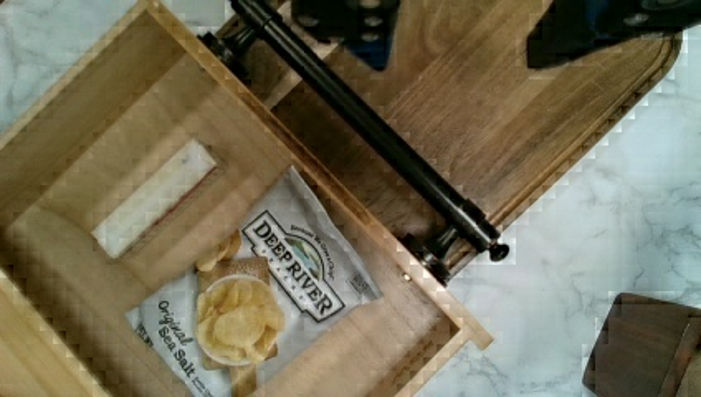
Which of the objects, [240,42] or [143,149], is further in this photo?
[143,149]

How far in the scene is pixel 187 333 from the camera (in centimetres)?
40.7

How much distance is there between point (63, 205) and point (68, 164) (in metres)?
0.038

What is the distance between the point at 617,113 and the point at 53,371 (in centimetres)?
48.4

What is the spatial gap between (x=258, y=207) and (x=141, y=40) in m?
0.163

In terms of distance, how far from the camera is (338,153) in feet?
1.514

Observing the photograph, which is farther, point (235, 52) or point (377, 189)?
point (377, 189)

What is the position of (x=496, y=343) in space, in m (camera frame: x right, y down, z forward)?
(0.122, 0.132, 0.449)

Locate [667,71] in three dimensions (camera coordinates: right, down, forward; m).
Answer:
(0.268, -0.105, 0.444)

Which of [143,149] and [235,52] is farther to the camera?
[143,149]

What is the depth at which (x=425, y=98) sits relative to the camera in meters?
0.460

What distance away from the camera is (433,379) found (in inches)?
17.81

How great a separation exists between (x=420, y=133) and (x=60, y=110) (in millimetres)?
295

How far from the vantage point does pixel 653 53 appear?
0.445m

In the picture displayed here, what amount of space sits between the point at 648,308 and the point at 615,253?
65 millimetres

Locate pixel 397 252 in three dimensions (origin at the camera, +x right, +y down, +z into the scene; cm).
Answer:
(2.7, 4.1, 35.4)

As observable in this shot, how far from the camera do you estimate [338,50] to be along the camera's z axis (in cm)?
47.2

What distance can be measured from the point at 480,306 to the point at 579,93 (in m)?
0.207

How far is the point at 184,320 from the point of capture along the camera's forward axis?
41.0 cm

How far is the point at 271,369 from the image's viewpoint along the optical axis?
0.409 metres

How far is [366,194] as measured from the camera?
1.498 ft
